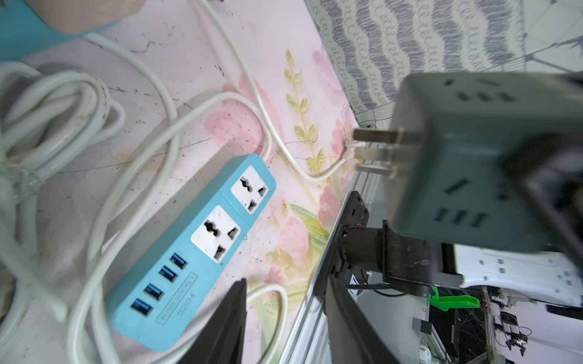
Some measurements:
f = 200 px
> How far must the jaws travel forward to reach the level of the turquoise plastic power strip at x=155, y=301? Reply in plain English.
0.026 meters more.
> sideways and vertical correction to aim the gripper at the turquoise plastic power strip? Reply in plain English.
You'd go 0.090 meters to the left and 0.045 meters down.
